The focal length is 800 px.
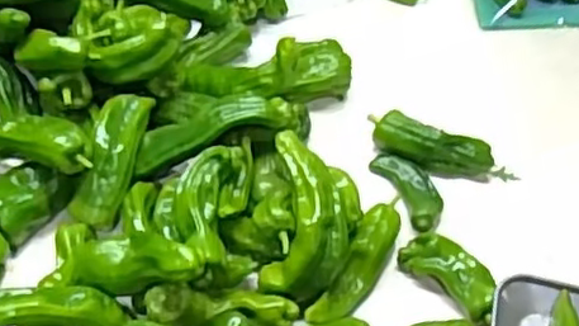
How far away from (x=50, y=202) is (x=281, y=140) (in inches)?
8.91

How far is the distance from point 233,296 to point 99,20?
35.2 centimetres

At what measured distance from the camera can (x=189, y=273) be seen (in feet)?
2.02

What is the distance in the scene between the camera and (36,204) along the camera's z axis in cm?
75.3

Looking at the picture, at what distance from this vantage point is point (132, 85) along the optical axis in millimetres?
837

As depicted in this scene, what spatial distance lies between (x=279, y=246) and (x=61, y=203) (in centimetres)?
22.1

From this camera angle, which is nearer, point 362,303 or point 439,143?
point 362,303

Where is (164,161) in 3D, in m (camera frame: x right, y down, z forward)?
(-0.119, -0.001, 0.774)

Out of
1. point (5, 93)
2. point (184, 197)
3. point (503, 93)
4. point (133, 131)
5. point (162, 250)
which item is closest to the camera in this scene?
point (162, 250)

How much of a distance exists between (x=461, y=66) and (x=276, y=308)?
0.51m

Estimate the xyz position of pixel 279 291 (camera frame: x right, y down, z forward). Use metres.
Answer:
(-0.008, 0.109, 0.684)

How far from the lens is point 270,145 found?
75.8 centimetres

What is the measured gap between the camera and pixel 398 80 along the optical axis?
3.343 feet

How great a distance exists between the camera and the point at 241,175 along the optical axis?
0.76m

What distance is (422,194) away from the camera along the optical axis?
79.3cm

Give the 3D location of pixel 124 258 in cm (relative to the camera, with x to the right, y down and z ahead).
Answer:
(-13.3, 7.7, 65.7)

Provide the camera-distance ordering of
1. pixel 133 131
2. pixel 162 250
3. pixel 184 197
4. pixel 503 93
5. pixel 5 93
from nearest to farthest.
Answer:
pixel 162 250, pixel 184 197, pixel 133 131, pixel 5 93, pixel 503 93

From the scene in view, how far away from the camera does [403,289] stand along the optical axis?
733mm

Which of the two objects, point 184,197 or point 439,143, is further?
point 439,143

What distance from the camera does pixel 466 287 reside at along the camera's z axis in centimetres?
70.2

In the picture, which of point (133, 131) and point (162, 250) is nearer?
point (162, 250)

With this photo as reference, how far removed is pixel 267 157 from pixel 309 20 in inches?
14.59

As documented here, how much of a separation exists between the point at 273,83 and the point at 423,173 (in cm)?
18.2
